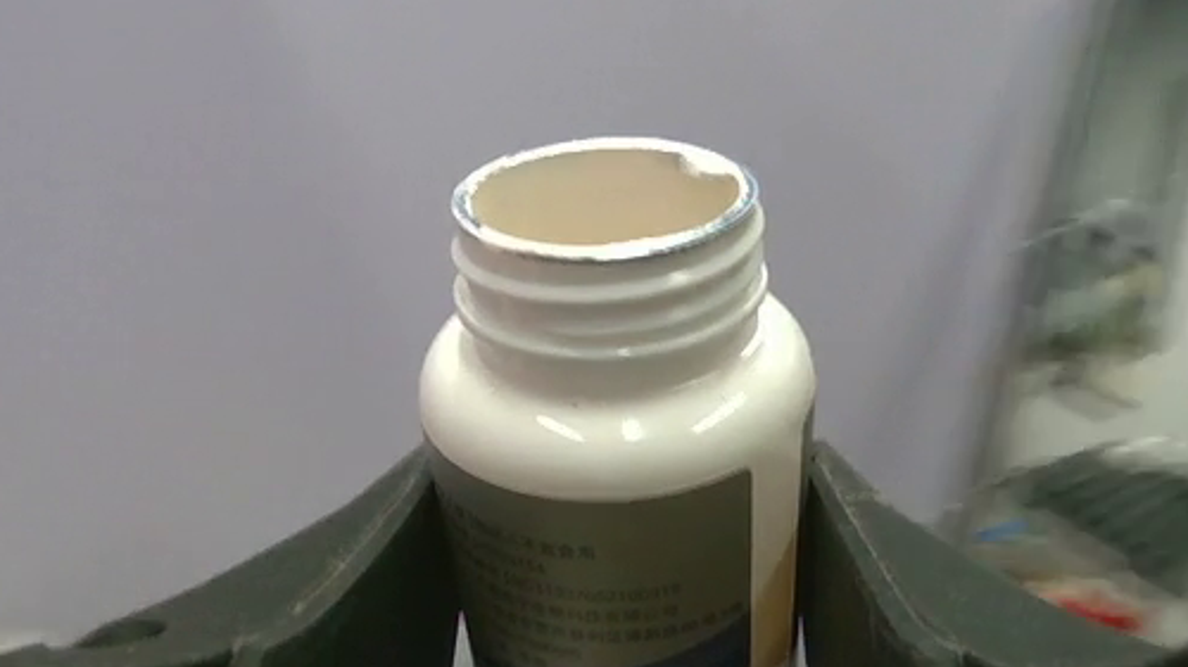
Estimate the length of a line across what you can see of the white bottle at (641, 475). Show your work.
Actual size ~ 4.4 cm
Edges: (435, 475), (804, 475)
Apparent size = 804 - 435 = 369 px
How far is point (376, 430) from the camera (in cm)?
78.0
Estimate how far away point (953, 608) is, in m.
0.081
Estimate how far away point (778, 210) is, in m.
0.680
